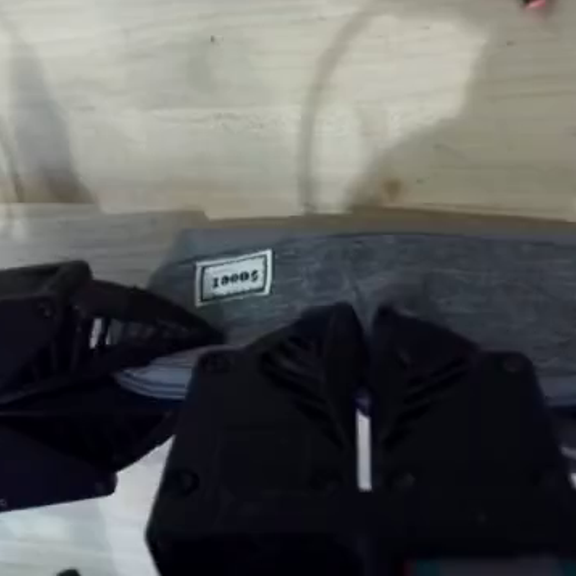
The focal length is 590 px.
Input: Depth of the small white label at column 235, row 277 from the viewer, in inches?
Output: roughly 10.0 inches
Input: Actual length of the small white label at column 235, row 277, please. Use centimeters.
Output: roughly 3.5 centimeters
